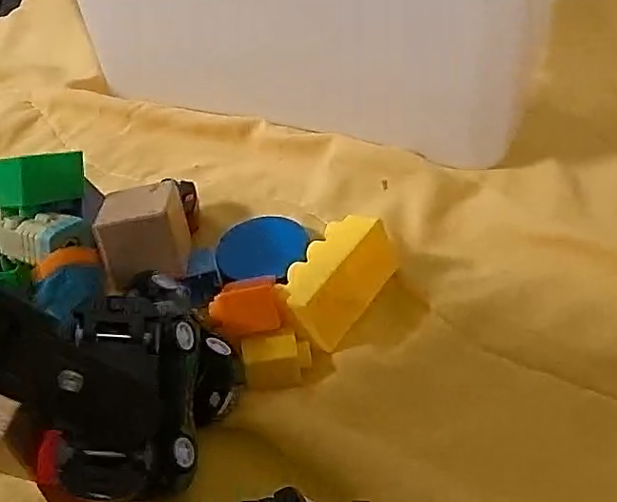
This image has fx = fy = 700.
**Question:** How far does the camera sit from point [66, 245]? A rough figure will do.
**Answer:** 0.24 m or so.

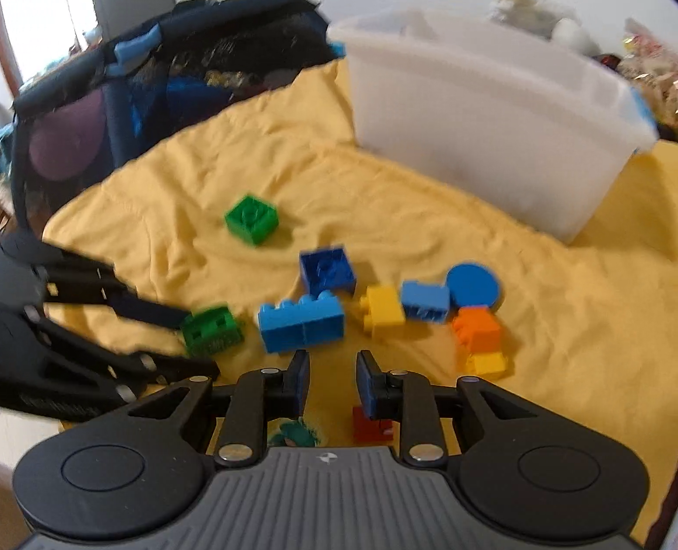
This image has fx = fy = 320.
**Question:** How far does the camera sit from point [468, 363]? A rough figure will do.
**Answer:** 0.17 m or so.

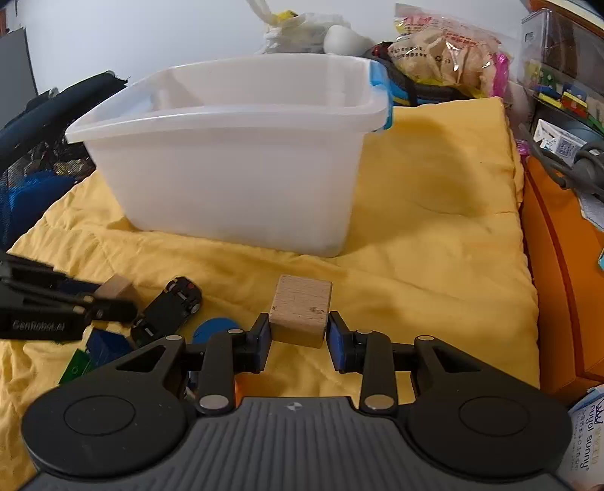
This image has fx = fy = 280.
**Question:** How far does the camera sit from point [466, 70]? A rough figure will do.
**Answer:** 0.32 m or so.

